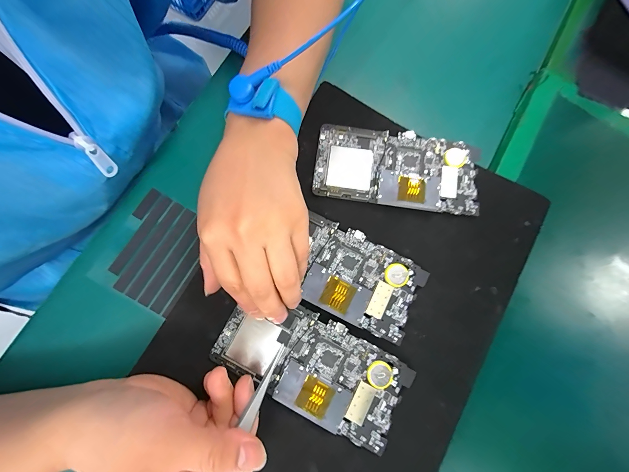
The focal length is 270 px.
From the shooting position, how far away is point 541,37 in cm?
47.3

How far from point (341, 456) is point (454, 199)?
0.791 ft

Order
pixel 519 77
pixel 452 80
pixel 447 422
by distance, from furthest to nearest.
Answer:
pixel 452 80 → pixel 519 77 → pixel 447 422

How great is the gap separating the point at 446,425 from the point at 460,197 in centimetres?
19.5

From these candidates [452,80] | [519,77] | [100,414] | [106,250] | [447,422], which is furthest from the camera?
[452,80]

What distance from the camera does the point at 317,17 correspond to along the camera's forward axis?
0.22 m

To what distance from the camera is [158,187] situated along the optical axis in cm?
25.3

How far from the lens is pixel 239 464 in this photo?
0.16 metres

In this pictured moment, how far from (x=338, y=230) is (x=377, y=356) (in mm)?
111

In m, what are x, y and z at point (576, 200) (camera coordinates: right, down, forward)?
(0.502, -0.067, 0.521)

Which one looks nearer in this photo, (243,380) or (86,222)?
(243,380)

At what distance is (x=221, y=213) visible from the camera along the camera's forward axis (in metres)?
0.17

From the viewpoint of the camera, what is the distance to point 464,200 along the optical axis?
257mm

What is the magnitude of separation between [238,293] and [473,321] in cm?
20.4

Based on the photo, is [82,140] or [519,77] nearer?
[82,140]

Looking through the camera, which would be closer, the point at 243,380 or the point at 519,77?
the point at 243,380

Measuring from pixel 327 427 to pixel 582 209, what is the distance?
0.64m

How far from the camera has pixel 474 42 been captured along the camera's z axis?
691 millimetres

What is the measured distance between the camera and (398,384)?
223 mm

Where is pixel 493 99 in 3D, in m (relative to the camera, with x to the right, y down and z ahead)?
(0.442, -0.336, 0.671)

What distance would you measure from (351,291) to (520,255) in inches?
6.20

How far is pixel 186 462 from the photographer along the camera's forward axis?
154mm

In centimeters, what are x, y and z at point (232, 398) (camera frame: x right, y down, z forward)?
(-5.8, 11.5, 19.2)
